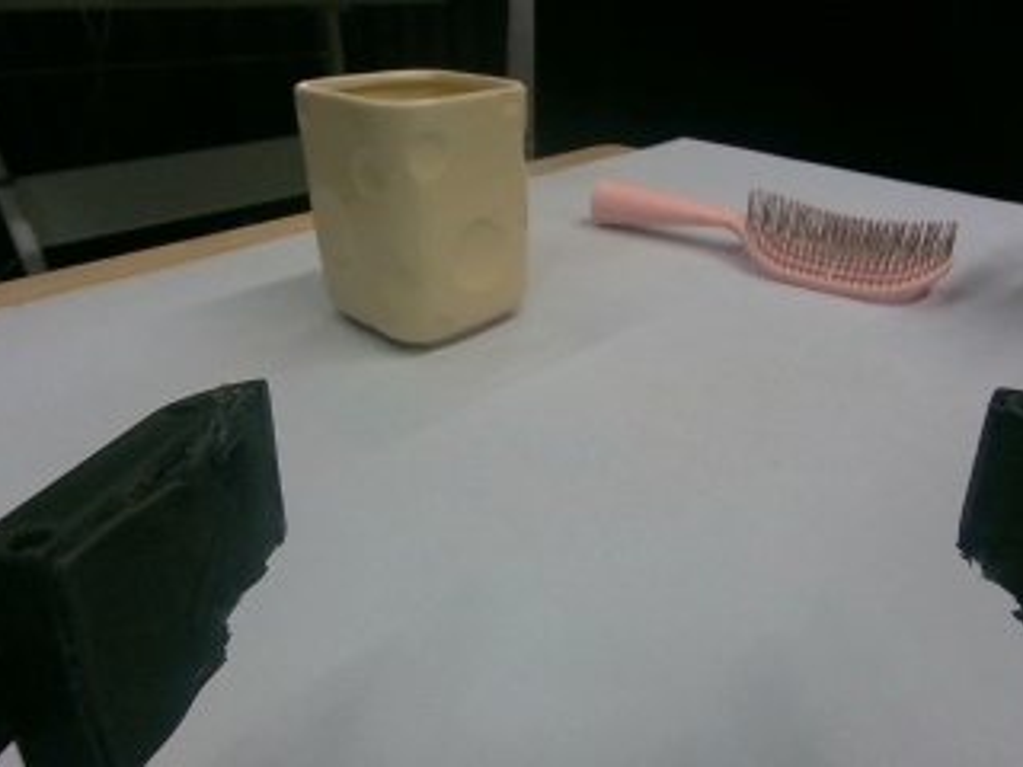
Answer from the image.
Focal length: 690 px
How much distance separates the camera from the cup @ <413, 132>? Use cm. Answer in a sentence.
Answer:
From the lens, the cup @ <413, 132> is about 27 cm away.
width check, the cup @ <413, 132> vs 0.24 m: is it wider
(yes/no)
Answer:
no
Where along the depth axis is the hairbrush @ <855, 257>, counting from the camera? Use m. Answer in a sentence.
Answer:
From the lens, the hairbrush @ <855, 257> is about 0.40 m away.
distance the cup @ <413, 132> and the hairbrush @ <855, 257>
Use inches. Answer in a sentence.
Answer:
The estimated distance from the hairbrush @ <855, 257> to the cup @ <413, 132> is 11 in.
